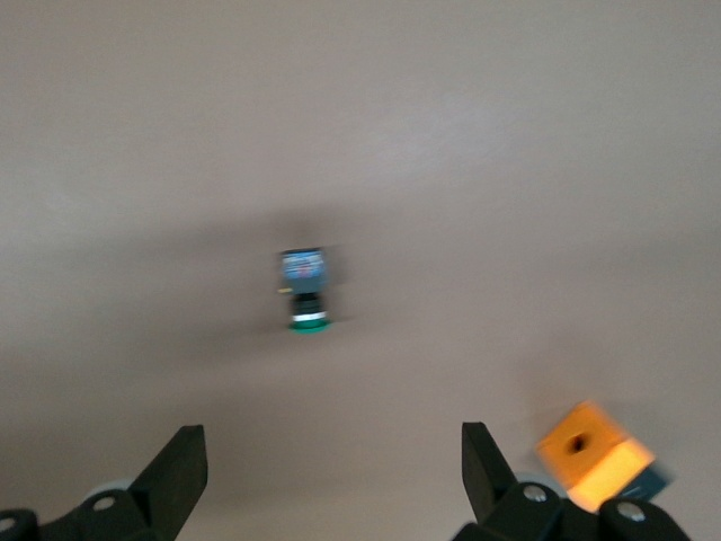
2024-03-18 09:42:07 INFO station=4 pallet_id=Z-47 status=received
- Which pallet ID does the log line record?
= Z-47
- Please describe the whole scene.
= Two black gripper fingers reach in from the bottom of the view over a plain, pale greyish surface. A small object with a blue top section, a dark middle and a green end sits near the centre. An orange block with a dark hole and a dark blue part is beside the right finger.
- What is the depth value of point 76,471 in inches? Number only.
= 18.5
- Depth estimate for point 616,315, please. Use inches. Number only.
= 17.5
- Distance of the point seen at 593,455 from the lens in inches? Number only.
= 16.0
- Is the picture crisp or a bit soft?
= A bit soft and blurry.
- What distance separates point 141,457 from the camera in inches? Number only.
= 18.4
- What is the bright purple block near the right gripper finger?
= The block there is orange, not purple.
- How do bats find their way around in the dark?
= Many bats use echolocation, making calls and listening for the echoes.
